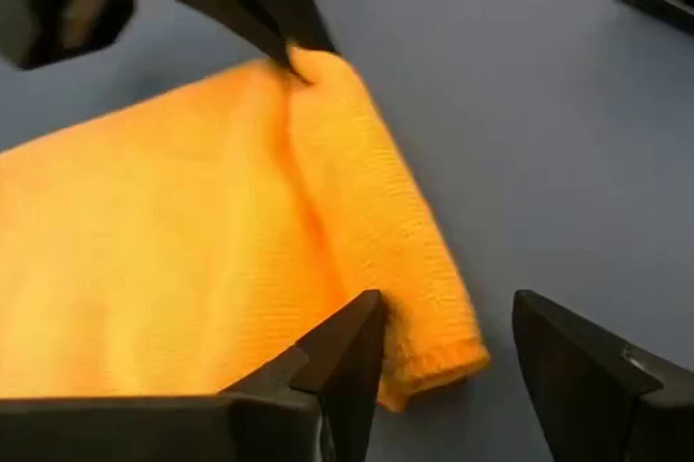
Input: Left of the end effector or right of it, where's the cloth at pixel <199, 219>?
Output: left
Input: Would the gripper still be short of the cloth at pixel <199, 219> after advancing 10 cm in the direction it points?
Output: no
